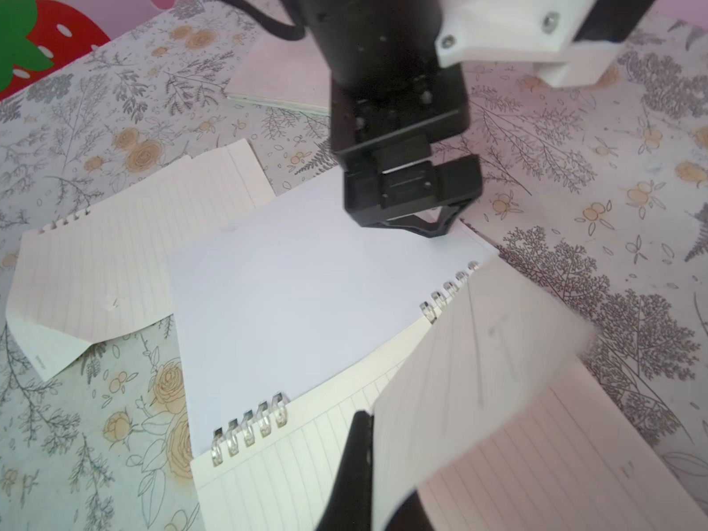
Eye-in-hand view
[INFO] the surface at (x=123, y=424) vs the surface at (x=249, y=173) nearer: surface at (x=123, y=424)
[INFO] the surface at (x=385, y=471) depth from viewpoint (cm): 7.0
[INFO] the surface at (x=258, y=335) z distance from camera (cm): 21.2
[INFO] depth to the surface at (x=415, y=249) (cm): 21.6
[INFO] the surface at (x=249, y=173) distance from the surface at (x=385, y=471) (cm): 26.1
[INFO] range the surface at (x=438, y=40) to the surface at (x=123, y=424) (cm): 27.5
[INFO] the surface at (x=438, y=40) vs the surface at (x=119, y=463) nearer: surface at (x=438, y=40)
